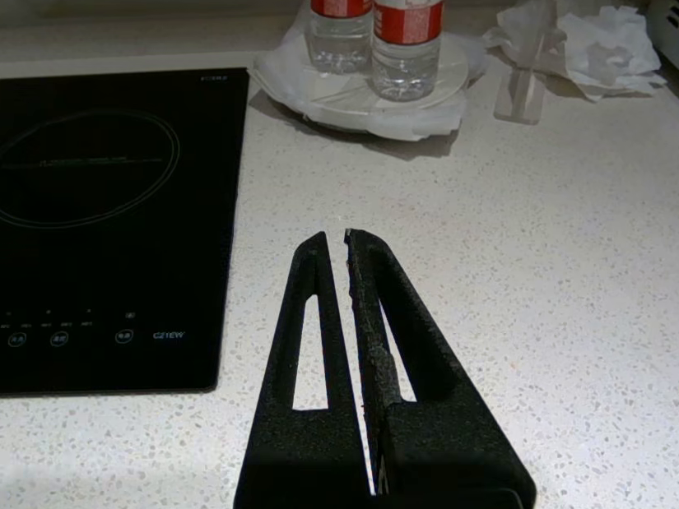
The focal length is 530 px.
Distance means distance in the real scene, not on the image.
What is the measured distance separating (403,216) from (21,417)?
1.058 ft

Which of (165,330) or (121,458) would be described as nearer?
(121,458)

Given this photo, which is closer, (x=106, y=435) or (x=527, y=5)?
(x=106, y=435)

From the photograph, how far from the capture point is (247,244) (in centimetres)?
43.5

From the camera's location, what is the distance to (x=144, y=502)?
29.5 cm

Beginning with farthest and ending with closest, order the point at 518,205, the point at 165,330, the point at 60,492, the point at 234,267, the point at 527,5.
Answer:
the point at 527,5 > the point at 518,205 > the point at 234,267 > the point at 165,330 > the point at 60,492

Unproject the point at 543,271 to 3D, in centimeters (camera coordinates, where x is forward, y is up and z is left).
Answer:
(42.3, -1.4, -15.6)

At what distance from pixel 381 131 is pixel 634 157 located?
242 mm

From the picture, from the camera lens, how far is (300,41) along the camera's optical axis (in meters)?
0.565

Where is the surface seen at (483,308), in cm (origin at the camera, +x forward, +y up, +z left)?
(39.7, -4.0, -10.4)

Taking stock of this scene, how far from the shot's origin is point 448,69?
1.820 ft

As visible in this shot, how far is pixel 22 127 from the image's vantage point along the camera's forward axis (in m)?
0.543

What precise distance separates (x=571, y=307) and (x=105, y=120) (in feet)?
1.575

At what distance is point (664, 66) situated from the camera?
629 millimetres

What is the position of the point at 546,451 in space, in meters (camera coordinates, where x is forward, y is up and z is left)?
(0.324, -0.118, -0.123)

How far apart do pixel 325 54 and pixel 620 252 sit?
0.336m

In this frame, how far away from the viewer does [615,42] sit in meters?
0.596

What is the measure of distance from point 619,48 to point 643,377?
0.392 meters

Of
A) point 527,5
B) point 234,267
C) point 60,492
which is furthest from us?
point 527,5

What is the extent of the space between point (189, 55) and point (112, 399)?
1.512 ft

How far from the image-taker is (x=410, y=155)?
20.58 inches

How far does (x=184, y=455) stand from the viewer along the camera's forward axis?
314 millimetres

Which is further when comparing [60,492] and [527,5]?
[527,5]
